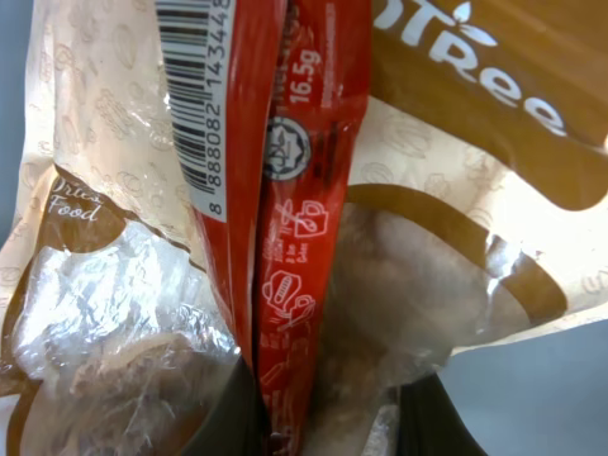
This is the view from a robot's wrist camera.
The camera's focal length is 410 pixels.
If I'm looking through this camera, how far away is the surface at (9,52), in millimeters? About 134 mm.
How far from the camera would you say the surface at (509,385) is, in millimeters? About 135 mm.
Work out how much farther the surface at (495,381) lies from the camera than the surface at (261,399) does. Give it in millimeters. About 61 mm.
What is the distance between the camera and the surface at (285,404), in millimeters? About 70 mm.
What depth does the camera see the surface at (544,402) at, in millimeters? About 134 mm.
Compute the norm of the vector from the surface at (544,402) to the surface at (261,399). Give it in millimeters. About 111 mm.
